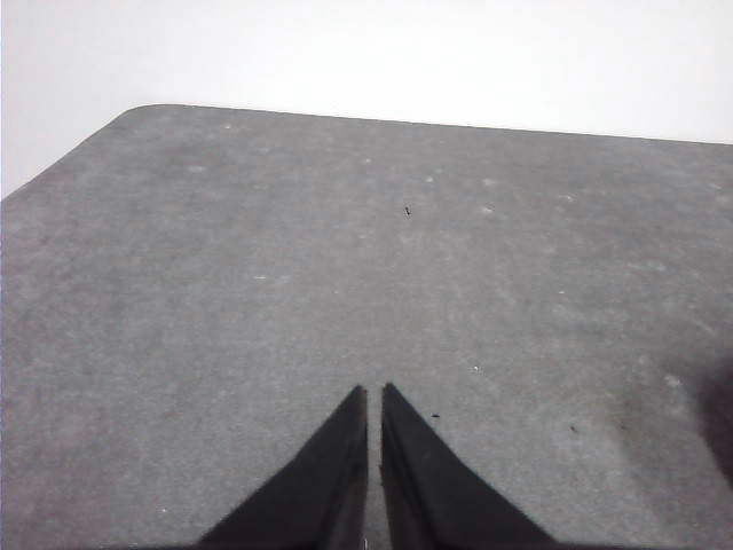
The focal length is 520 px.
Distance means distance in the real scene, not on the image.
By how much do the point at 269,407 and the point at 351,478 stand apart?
0.622ft

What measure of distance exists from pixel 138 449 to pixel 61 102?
60.0 centimetres

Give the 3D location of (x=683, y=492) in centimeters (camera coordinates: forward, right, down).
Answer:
(24.6, 14.5, 10.2)

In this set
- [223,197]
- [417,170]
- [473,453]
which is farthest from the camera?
[417,170]

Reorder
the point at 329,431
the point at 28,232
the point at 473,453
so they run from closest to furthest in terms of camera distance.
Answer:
the point at 329,431, the point at 473,453, the point at 28,232

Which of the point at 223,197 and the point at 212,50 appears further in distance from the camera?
the point at 212,50

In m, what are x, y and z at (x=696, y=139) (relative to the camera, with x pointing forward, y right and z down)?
(0.740, 0.455, -0.193)

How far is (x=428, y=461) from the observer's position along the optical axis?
0.09m

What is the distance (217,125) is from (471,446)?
1.710 ft

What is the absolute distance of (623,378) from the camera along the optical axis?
31.0 centimetres

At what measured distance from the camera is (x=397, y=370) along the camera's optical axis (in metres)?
0.30

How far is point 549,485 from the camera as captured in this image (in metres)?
0.24

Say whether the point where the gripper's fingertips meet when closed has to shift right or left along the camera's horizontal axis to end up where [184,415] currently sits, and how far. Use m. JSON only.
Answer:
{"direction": "left", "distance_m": 0.097}

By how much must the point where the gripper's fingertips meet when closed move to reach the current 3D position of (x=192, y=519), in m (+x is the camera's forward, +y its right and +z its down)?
(0.095, -0.077, 0.072)

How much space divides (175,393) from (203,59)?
0.52 metres

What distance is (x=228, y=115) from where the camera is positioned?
0.67 metres

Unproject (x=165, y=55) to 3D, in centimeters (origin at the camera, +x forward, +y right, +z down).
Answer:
(65.0, -26.1, -27.4)

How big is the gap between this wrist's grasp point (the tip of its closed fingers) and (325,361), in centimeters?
18.3

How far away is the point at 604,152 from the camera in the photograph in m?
0.66

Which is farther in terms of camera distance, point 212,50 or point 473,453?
point 212,50

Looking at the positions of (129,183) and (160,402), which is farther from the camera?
(129,183)

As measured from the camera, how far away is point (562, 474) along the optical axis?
25.0 centimetres

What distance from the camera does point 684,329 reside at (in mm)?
357

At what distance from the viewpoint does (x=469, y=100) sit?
2.287ft

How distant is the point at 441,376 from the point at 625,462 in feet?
0.33

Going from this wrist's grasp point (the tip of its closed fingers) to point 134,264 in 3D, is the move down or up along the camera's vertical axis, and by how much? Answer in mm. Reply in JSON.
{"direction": "up", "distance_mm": 38}

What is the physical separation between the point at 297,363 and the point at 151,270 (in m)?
0.14
